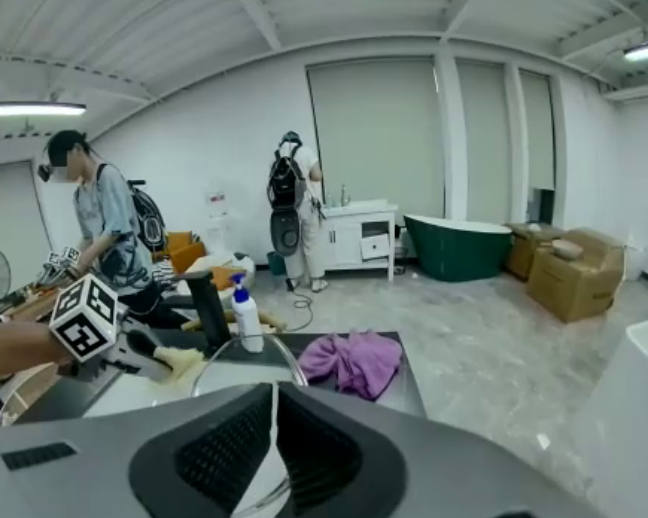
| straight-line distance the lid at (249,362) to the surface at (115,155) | 15 feet. |
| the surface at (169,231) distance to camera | 10 feet. |
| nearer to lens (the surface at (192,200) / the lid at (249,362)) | The lid at (249,362). |
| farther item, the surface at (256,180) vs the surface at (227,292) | The surface at (256,180). |
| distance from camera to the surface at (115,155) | 9 feet. |
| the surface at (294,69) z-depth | 8 feet. |
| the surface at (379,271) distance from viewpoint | 9 feet. |
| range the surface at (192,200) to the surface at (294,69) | 7 feet. |
